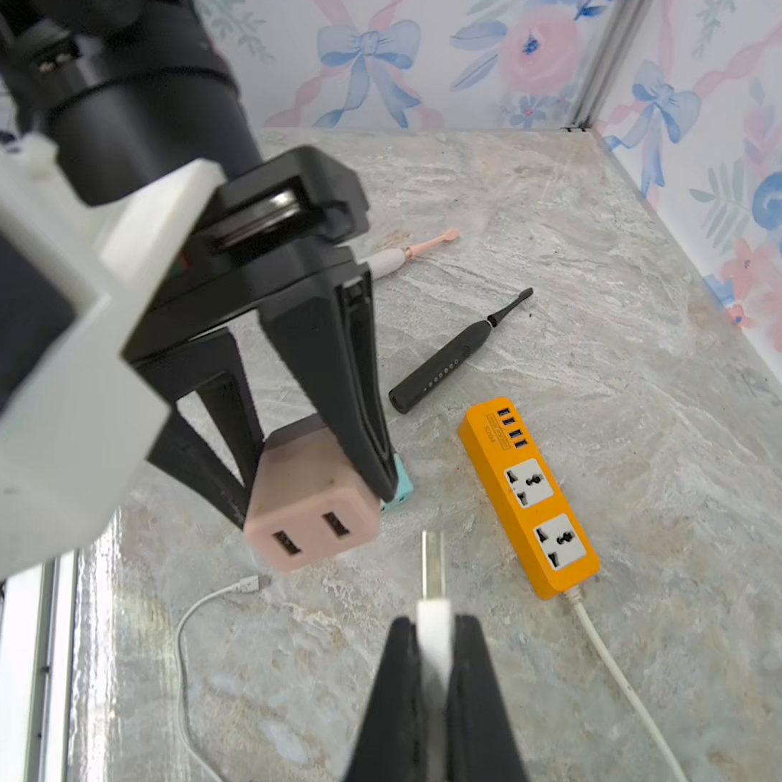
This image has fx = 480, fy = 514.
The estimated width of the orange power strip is 2.2 inches.
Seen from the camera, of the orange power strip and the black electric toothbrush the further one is the black electric toothbrush.
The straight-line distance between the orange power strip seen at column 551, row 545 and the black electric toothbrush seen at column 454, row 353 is 7.4 inches.
